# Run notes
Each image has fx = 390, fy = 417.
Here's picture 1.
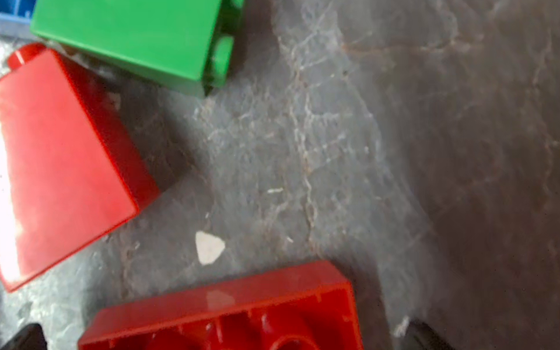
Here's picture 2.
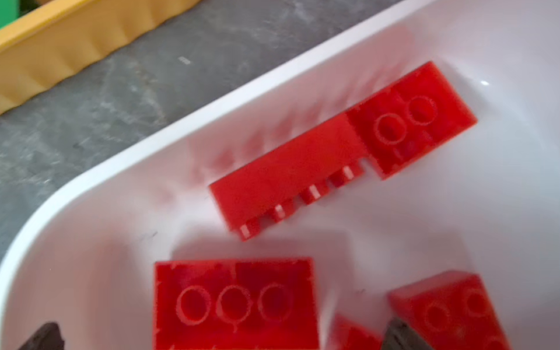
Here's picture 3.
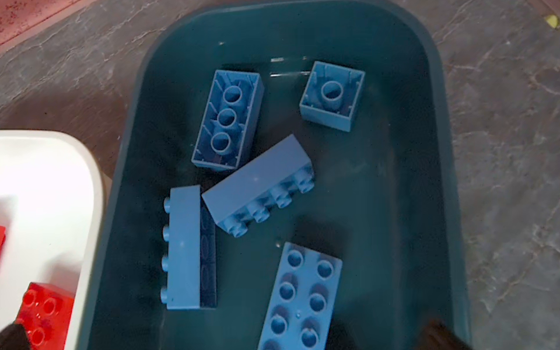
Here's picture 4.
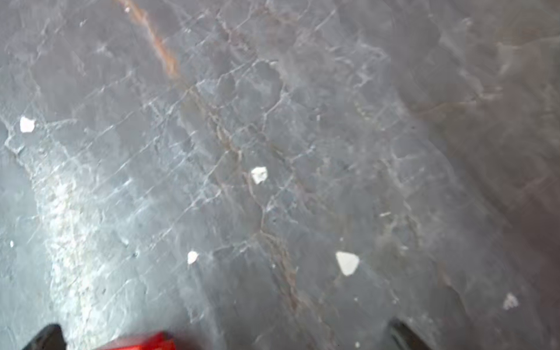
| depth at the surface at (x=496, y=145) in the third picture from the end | 20.2 cm |
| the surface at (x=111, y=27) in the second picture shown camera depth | 16.3 cm |
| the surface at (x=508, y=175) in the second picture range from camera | 20.1 cm |
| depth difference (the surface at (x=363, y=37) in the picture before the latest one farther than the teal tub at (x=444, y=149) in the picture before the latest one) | 4.8 cm |
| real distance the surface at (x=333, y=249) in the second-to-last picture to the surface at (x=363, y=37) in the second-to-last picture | 11.8 cm |
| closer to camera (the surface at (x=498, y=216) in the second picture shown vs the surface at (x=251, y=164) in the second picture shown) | the surface at (x=251, y=164) in the second picture shown |
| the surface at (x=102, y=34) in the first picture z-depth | 7.6 cm |
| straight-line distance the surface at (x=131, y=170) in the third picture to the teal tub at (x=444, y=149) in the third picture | 15.6 cm |
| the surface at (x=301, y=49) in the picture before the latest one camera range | 25.5 cm |
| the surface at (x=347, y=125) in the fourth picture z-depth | 18.1 cm |
